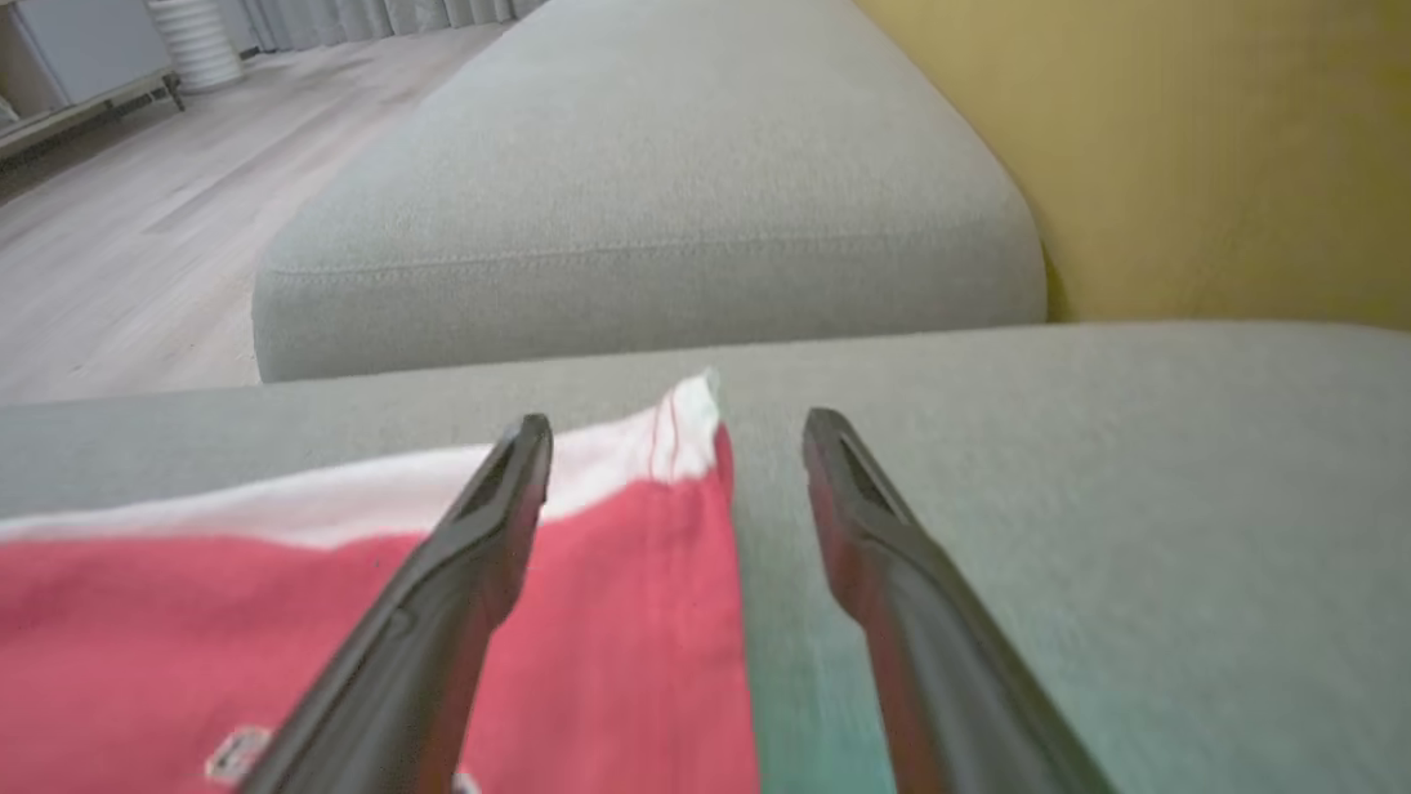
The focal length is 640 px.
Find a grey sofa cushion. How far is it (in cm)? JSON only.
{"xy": [693, 173], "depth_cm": 42.3}
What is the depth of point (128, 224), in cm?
150.5
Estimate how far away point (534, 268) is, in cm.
40.9
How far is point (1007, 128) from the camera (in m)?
0.487
